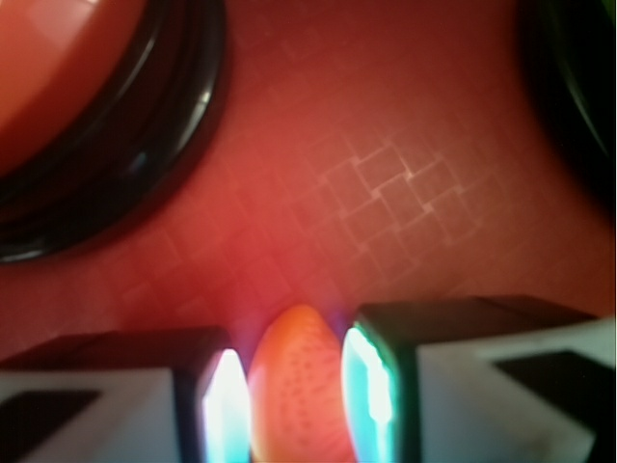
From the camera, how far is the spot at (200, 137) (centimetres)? About 6.6 centimetres
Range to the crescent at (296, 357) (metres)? About 0.058 metres
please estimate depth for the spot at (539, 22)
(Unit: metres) About 0.063 metres
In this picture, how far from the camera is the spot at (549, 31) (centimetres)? About 6.1 centimetres
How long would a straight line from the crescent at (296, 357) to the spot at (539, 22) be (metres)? About 0.089 metres
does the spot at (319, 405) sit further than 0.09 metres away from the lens No
